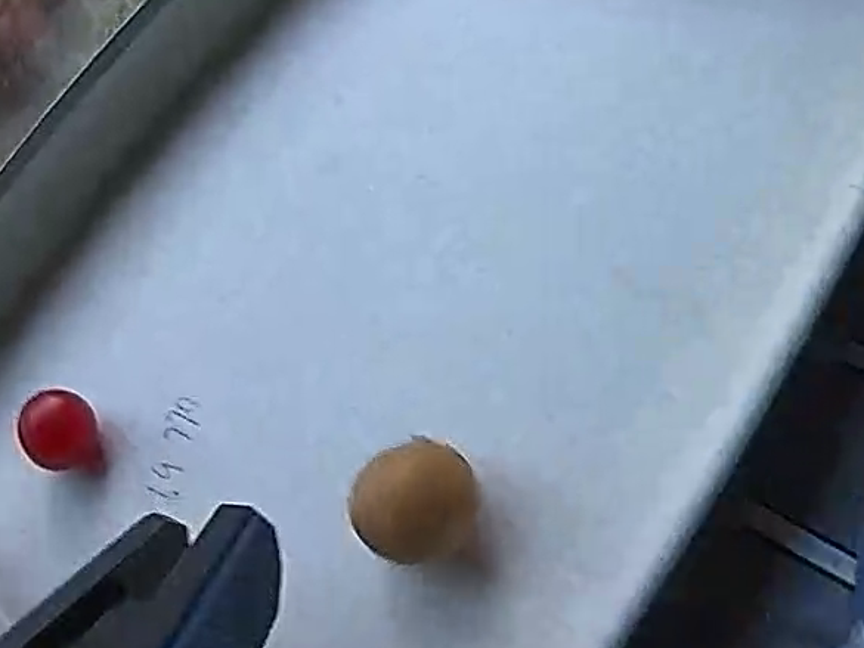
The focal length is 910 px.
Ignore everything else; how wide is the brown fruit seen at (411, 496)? 27mm
